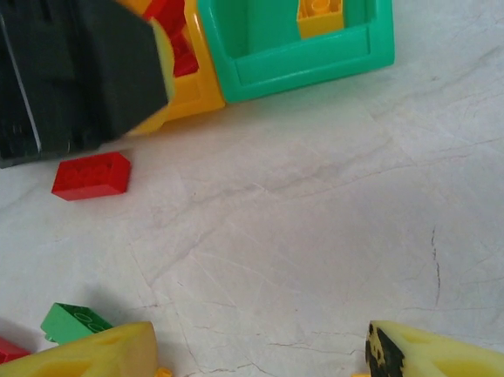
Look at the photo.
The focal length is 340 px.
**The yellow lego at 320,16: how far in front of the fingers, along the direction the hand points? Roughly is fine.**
8 in

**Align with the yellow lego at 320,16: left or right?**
Right

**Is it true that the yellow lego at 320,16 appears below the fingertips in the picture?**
No

